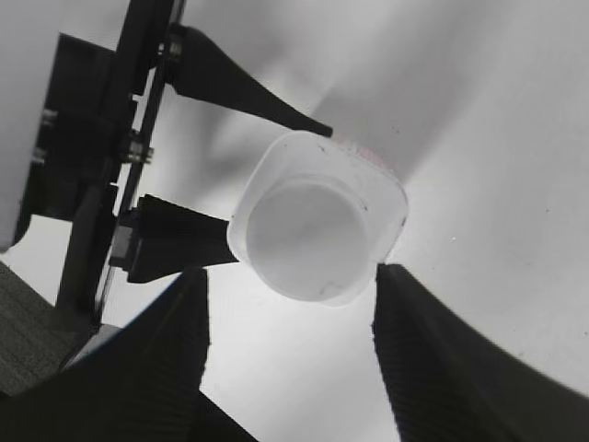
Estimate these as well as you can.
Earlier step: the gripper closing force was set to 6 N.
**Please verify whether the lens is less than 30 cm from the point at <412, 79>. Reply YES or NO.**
YES

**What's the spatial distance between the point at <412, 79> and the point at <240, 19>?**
roughly 10.2 cm

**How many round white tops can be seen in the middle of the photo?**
Just one

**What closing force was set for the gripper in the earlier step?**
6 N

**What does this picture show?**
A close-up view from above of a pale container with a round white top on a light surface, with dark gripper parts around it.

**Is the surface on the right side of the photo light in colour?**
Yes, the surface there is light in colour.

